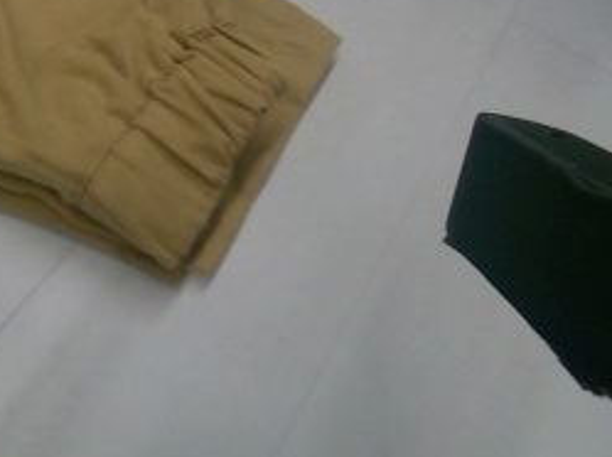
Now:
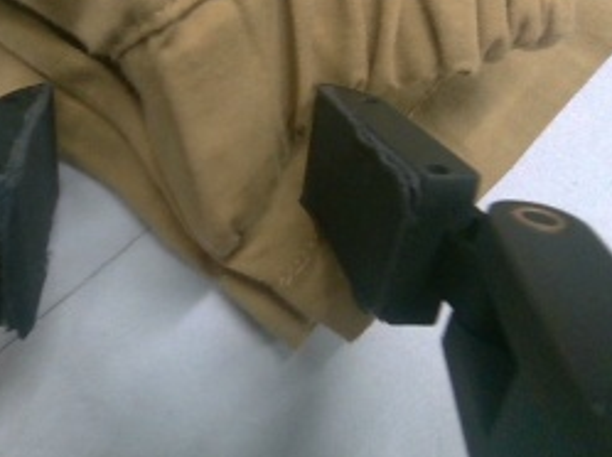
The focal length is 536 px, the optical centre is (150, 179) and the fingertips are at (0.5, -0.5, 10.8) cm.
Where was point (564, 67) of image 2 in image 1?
[287, 115]
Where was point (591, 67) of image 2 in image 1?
[299, 115]
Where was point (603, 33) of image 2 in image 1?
[299, 95]
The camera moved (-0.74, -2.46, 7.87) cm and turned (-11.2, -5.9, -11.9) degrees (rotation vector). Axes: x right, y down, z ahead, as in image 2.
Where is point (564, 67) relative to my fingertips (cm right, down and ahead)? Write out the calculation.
Match in image 1: (287, 115)
Lens distortion: small
Corrected for the turn = (287, 115) rotated by (11.2, 5.9, 11.9) degrees = (377, 40)
Shift in x = 377 - 564 = -187 px
Pixels from centre = 377 - 150 = 227 px
Depth = (focal length * move right - pixels from centre * move ahead) / shift = (536 * (-0.74) - 227 * 7.87) / (-187) = (-396.64 - 1786.49) / (-187) = -2183.13 / (-187) = 11.7 cm
Right of the camera ~ 9.2 cm
Down from the camera ~ -2.5 cm
From the fingertips = (right, down, depth) - fingertips = (9.2, -2.5, 11.7) - (0.5, -0.5, 10.8) = (8.7, -2.0, 0.9) cm
Would the fingertips close on that exact spot? no
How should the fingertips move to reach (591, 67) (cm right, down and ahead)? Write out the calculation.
Match in image 1: (299, 115)
Lens distortion: small
Corrected for the turn = (299, 115) rotated by (11.2, 5.9, 11.9) degrees = (390, 42)
Shift in x = 390 - 591 = -201 px
Pixels from centre = 390 - 150 = 240 px
Depth = (focal length * move right - pixels from centre * move ahead) / shift = (536 * (-0.74) - 240 * 7.87) / (-201) = (-396.64 - 1888.8) / (-201) = -2285.44 / (-201) = 11.4 cm
Right of the camera = (x - centre x) * depth / focal length = (591 - 150) * 11.4 / 536 = 9.4 cm
Down from the camera = (y - centre y) * depth / focal length = (67 - 179) * 11.4 / 536 = -2.4 cm
From the fingertips = (right, down, depth) - fingertips = (9.4, -2.4, 11.4) - (0.5, -0.5, 10.8) = (8.9, -1.9, 0.6) cm
Would the fingertips close on that exact spot? no
